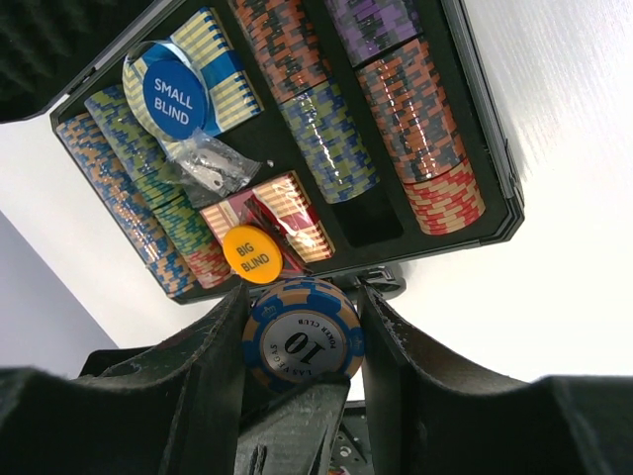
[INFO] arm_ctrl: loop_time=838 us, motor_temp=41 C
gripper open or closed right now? Closed on something
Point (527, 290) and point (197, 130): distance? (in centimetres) 26.1 cm
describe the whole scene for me An open black poker case sits on a white surface, filled with rows of colourful chips, two packs of cards and blind buttons. The gripper in the foreground has dark fingers around one or more chips, the front one blue and orange with a 10 on it. One slot in the case has an empty gap.
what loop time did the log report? The log reported a loop time of 838 us.
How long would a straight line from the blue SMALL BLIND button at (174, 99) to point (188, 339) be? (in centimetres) 19.5 cm
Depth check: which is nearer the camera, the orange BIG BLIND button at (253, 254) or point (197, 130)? Point (197, 130)
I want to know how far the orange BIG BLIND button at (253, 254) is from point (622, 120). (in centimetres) 24.0 cm
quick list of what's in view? A black case with stacks of poker chips, two decks of cards, blind buttons, a small clear plastic bag, and the gripper fingers on a white surface.
